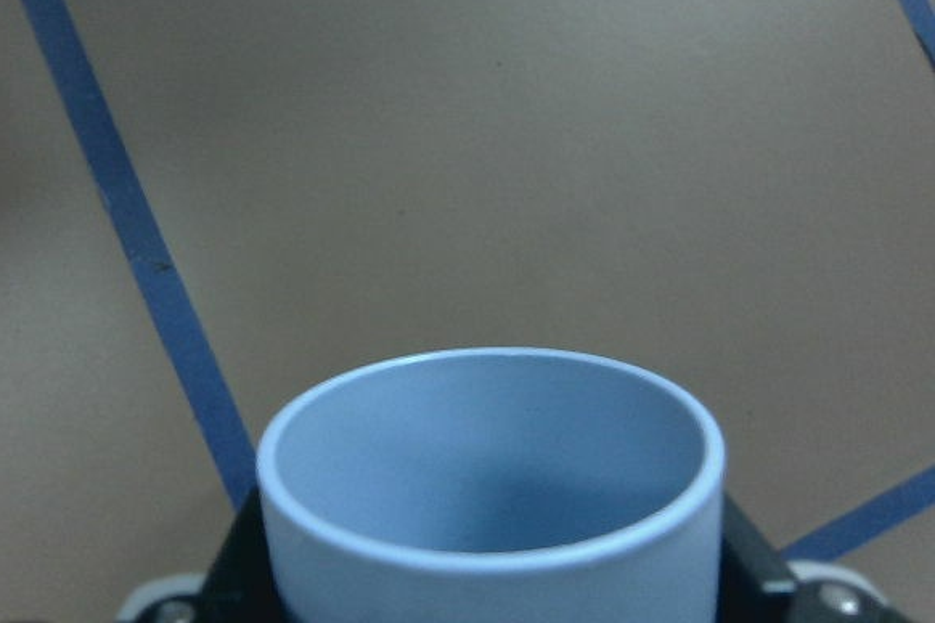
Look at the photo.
Query: Break down the path from the hand to the cup @ <476, 485> into its three gripper-frame parts.
Result: 1 mm to the left / 6 mm up / 2 mm back
